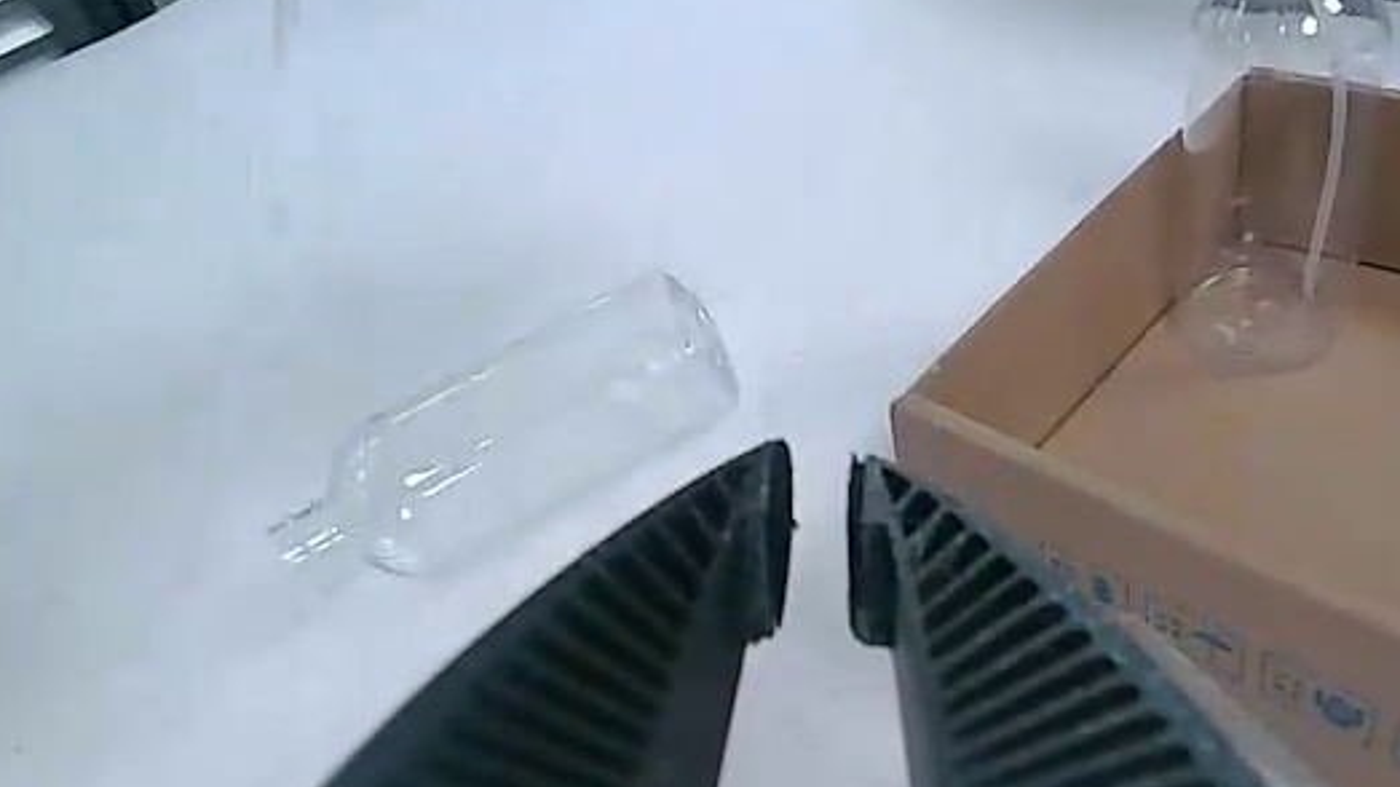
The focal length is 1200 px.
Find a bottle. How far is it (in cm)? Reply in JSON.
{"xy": [1264, 234], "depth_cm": 30.7}
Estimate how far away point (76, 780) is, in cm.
25.5
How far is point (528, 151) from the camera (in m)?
0.438
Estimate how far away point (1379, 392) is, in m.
0.296
